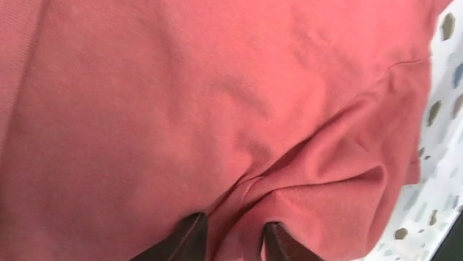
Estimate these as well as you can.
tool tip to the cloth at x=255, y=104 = 6 cm.
